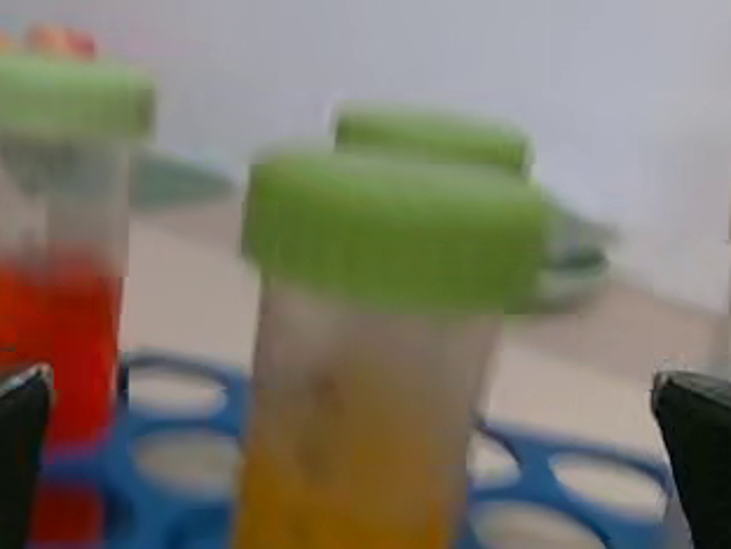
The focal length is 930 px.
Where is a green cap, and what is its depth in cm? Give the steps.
Location: (385, 233)
Opposite edges: (243, 214), (541, 252)
Apparent size = √((541 - 243)² + (252 - 214)²) = 300 px
Actual size ≈ 3.1 cm
Distance = focal length × actual size / apparent size = 930 × 3.1 / 300 = 9.6 cm
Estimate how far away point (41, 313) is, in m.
0.172
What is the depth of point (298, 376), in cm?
10.0
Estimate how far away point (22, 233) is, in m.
0.169
